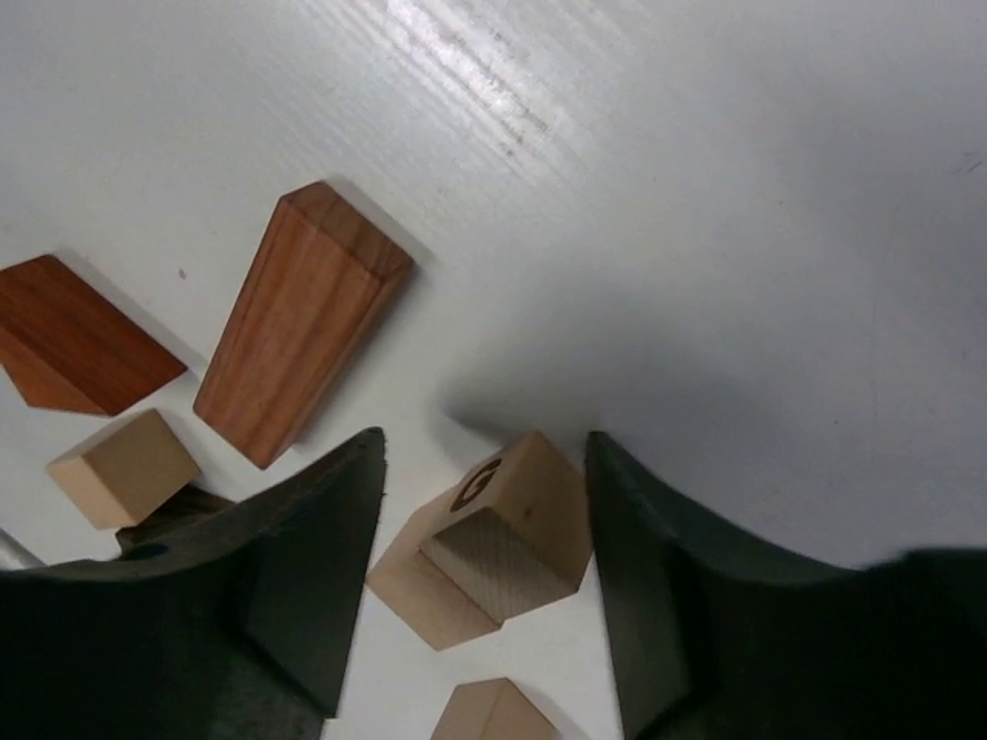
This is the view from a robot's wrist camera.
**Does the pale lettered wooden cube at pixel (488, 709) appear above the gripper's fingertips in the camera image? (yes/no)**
No

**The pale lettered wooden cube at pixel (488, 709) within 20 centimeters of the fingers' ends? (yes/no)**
Yes

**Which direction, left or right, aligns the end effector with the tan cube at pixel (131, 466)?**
Left

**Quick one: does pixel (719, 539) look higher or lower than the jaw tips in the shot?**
Lower

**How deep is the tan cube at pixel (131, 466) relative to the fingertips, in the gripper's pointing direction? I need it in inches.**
Approx. 1.0 inches

